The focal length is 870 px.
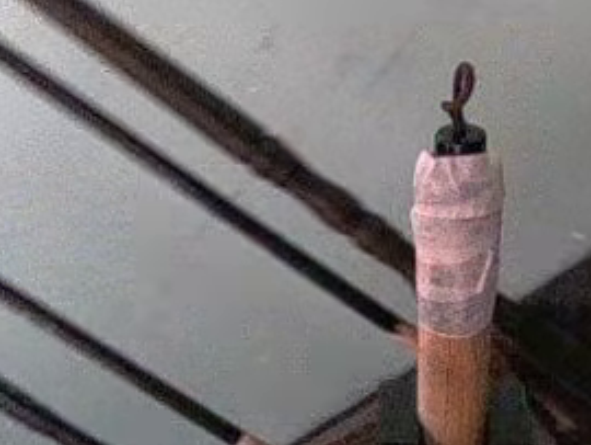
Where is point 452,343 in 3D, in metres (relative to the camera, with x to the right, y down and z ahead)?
(0.026, 0.020, 0.142)

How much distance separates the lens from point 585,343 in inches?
11.71

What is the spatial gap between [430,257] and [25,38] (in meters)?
0.44

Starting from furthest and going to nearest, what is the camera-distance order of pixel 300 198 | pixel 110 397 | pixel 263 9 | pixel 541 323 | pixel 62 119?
pixel 110 397 > pixel 62 119 > pixel 263 9 > pixel 541 323 > pixel 300 198

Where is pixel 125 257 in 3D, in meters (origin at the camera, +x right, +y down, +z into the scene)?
(-0.121, 0.024, 0.654)

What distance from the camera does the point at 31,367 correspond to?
83.3 cm

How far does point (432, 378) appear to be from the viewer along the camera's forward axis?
0.479 feet

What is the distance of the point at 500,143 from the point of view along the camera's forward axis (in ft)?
1.50

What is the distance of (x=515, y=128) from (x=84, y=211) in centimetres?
32.2

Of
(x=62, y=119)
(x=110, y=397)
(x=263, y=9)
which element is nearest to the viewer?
(x=263, y=9)

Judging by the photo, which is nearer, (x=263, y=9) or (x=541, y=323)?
(x=541, y=323)

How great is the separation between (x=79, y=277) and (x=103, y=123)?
1.459ft

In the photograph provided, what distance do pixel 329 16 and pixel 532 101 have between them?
0.11 meters

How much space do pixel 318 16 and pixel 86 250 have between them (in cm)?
30.5

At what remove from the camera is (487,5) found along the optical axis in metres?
0.40

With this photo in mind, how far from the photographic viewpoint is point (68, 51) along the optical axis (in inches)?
20.46

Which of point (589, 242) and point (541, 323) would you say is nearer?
point (541, 323)

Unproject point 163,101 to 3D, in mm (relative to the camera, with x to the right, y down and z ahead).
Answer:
(-38, -36, 258)

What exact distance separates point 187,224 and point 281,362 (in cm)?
14.7

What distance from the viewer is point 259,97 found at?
19.44 inches

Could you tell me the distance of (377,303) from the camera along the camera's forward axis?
283mm

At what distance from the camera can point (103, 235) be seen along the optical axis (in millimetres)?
643

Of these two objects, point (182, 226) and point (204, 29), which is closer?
point (204, 29)
